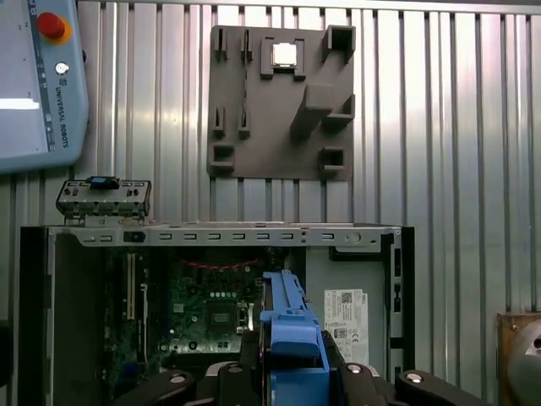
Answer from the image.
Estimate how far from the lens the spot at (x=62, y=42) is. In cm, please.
42.8 cm
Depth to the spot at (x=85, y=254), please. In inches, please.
15.1 in
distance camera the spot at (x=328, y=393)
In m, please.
0.116 m
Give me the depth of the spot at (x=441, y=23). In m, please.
0.498 m
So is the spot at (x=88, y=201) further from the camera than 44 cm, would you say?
No
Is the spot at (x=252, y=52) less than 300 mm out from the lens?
No
